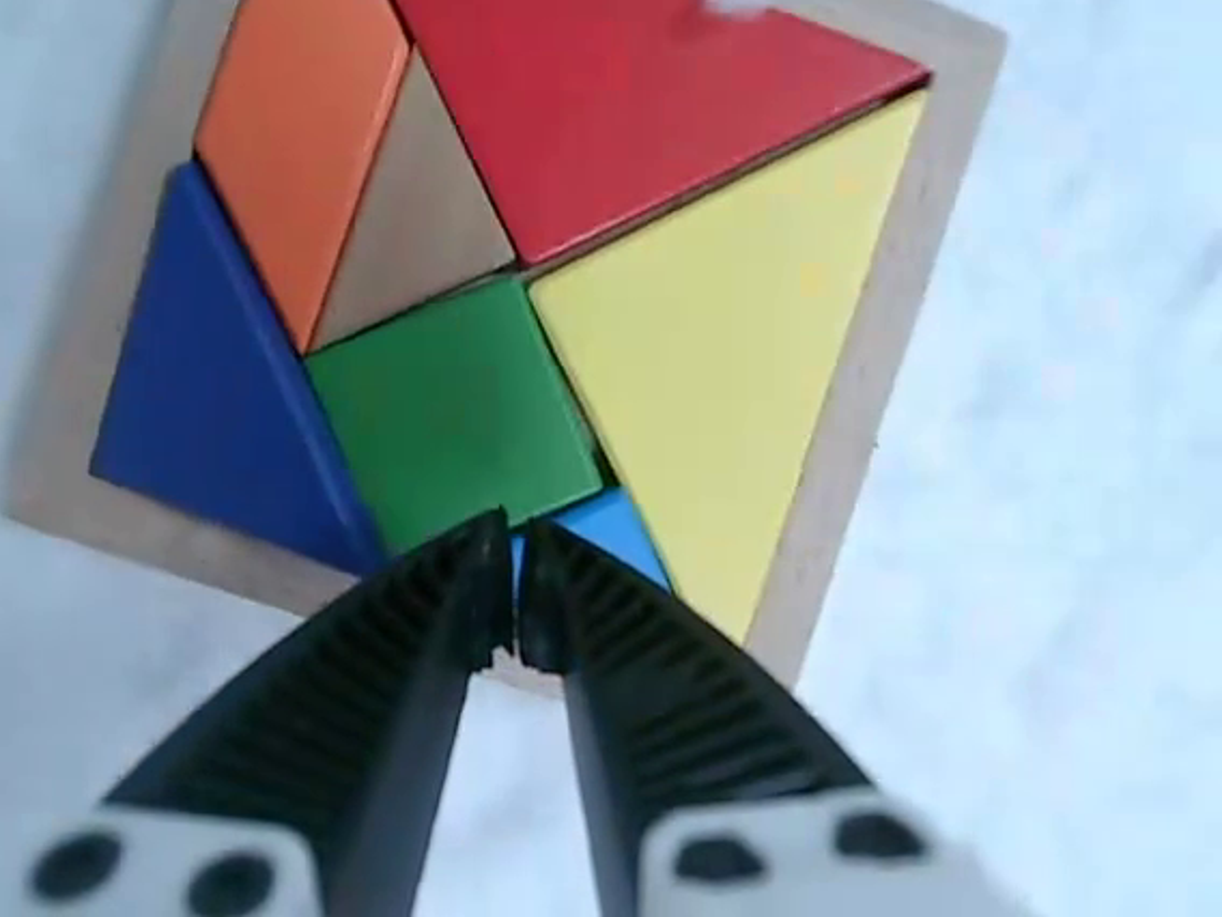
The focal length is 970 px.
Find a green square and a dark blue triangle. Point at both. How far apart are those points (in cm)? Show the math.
Green square: at (450, 412), depth ~ 14.1 cm
Dark blue triangle: at (222, 388), depth ~ 14.0 cm
Gap in the image plane ~ 3.3 cm
Depth gap = 14.1 - 14.0 = 0.1 cm
Straight-line distance = sqrt(gap in the image plane**2 + depth gap**2) = sqrt(3.3**2 + 0.1**2) = 3.3 cm
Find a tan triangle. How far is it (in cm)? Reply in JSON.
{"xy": [418, 205], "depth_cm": 14.0}
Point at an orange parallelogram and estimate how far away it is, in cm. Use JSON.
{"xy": [300, 100], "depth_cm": 13.7}
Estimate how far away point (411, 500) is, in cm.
14.2
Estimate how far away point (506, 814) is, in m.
0.154
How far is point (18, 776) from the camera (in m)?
0.149
